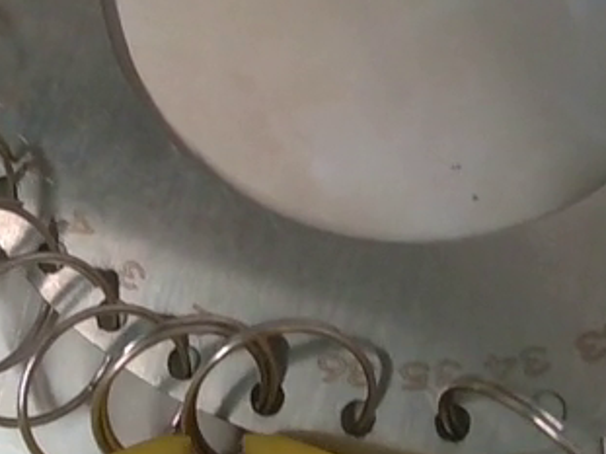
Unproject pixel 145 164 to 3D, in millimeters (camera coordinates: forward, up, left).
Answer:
(105, 9, 22)

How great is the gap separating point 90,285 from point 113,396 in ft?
0.049

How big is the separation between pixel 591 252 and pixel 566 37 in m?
0.029

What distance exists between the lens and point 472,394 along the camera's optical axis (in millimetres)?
100

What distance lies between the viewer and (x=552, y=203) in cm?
10.5

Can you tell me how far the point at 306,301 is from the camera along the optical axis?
102 millimetres

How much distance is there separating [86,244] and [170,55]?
2.9 cm

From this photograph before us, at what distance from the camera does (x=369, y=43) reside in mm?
108

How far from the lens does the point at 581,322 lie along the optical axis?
102 mm

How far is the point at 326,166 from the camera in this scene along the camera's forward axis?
105 mm

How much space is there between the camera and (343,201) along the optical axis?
0.342ft

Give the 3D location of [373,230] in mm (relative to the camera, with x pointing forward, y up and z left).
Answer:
(104, 0, -9)

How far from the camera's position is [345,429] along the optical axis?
99 millimetres

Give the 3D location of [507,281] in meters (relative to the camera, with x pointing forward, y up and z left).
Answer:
(0.103, -0.007, -0.026)

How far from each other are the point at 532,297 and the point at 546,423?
0.051ft

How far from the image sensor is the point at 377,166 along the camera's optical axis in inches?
4.13

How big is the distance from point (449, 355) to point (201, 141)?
0.141ft
